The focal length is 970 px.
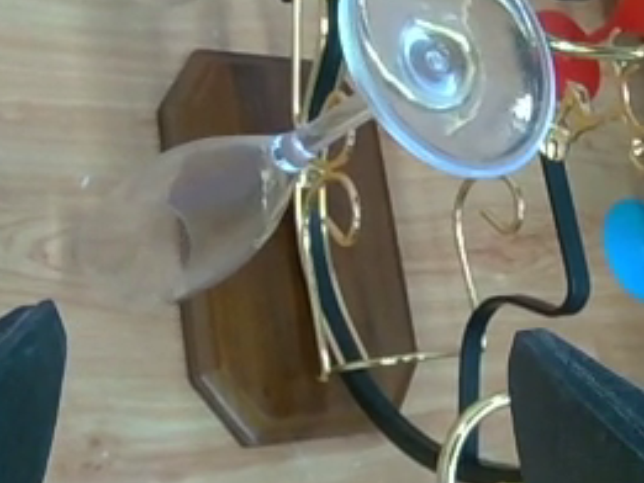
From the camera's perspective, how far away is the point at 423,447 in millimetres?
439

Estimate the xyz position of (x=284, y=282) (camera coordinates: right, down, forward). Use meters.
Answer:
(-0.020, 0.021, 0.507)

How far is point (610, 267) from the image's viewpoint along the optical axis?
666 mm

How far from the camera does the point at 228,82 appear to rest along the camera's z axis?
20.70 inches

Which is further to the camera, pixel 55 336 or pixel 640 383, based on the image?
pixel 640 383

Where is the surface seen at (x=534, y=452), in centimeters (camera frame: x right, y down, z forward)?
(2.9, 2.9, 13.4)

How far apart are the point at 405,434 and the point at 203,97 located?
207 millimetres

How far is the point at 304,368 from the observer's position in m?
0.499

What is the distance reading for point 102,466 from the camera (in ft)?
1.461

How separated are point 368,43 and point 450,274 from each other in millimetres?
362

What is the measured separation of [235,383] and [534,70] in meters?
0.261

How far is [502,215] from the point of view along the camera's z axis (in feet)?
2.052

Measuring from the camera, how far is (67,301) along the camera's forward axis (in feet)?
1.504

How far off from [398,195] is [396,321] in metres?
0.085

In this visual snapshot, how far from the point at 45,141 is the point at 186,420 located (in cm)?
15.5

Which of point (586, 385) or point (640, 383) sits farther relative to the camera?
point (640, 383)

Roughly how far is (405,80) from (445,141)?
0.063 feet

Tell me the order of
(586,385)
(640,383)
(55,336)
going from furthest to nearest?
(640,383) → (55,336) → (586,385)

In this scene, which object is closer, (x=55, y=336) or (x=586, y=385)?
(x=586, y=385)

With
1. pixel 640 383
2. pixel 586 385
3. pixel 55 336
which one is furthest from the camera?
pixel 640 383

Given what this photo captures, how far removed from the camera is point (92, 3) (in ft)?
1.673

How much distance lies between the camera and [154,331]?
18.80 inches

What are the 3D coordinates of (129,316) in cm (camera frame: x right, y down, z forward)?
(-9.5, 3.7, 47.2)
